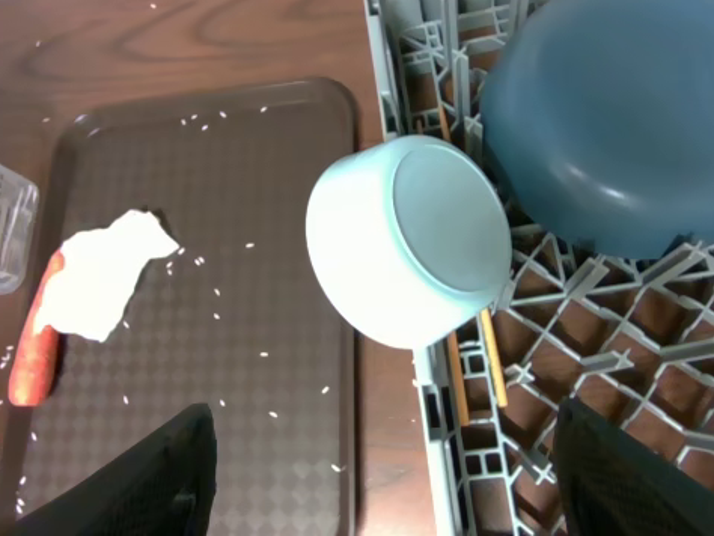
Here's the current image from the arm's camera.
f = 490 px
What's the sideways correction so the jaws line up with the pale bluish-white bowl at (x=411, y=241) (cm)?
1.2 centimeters to the right.

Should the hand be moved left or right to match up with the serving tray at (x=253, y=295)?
Left.

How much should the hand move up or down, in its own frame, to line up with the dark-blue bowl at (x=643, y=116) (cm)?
3.1 centimeters up.

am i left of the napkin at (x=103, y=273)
No.

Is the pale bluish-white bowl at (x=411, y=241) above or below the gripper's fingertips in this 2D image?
Above.

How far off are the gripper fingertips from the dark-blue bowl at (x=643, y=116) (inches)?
~10.5 inches.

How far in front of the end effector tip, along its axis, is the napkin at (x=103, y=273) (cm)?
~31.6 centimeters.

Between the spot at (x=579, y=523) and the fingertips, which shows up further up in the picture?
The fingertips.

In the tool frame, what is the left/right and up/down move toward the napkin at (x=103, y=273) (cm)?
25.2 centimeters to the left, then 11.7 centimeters down.

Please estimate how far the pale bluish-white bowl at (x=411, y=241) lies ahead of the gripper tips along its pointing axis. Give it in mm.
~138 millimeters.

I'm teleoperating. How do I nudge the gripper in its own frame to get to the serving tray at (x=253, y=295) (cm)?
11.0 centimeters to the left, then 12.2 centimeters down, then 28.4 centimeters forward.

